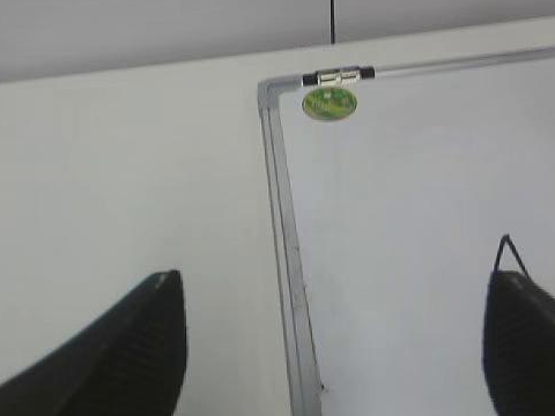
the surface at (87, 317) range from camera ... 44 cm
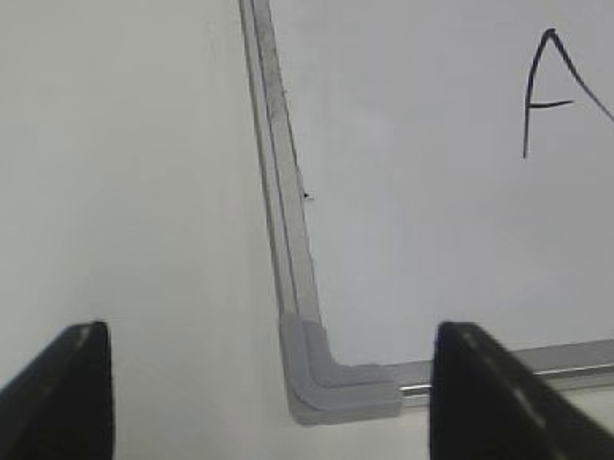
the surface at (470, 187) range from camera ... 41 cm
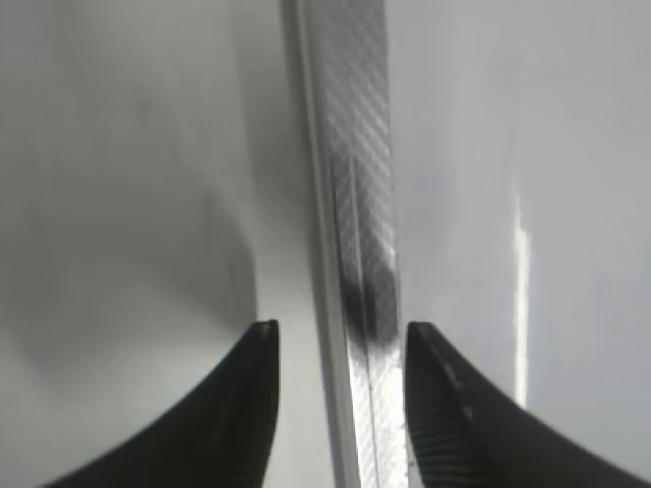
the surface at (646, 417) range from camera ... 18 cm
